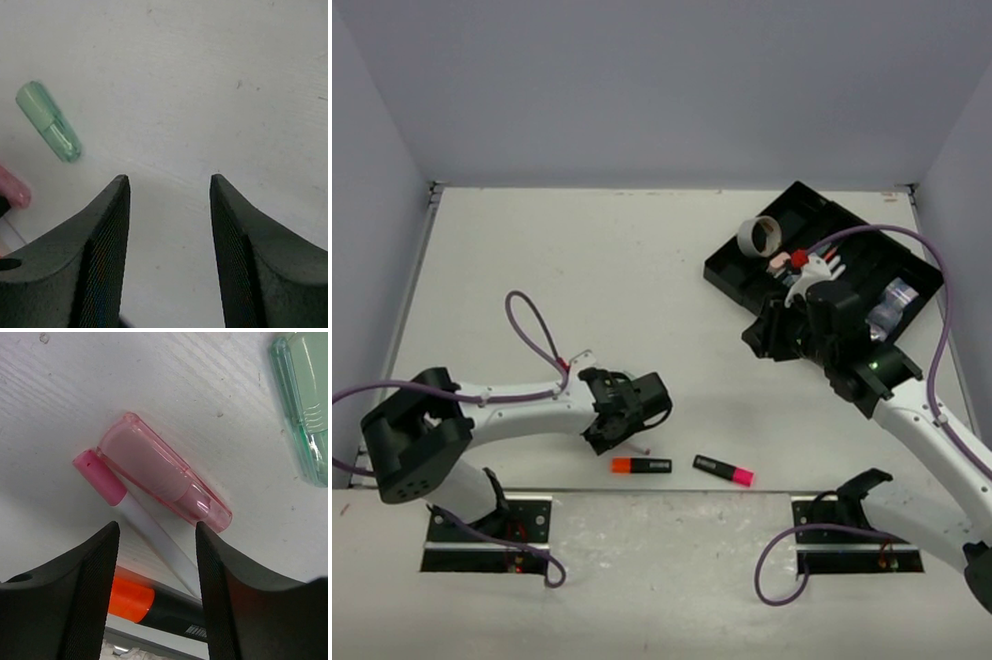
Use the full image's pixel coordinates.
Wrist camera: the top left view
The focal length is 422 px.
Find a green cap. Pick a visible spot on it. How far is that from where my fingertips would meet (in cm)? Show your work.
Where the fingertips would meet: at (170, 173), depth ≈ 14.9 cm
Green cap: at (48, 121), depth ≈ 37.3 cm
Forward = object depth − fingertip depth = 37.3 − 14.9 = 22.4 cm
Right of the fingertips ≈ -11.0 cm
Down from the fingertips ≈ -2.0 cm
Distance = √(forward² + right² + down²) = √(22.4² + (-11.0)² + (-2.0)²) = 25.0 cm
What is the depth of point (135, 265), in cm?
34.0
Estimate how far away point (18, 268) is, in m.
0.071
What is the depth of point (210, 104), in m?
0.328
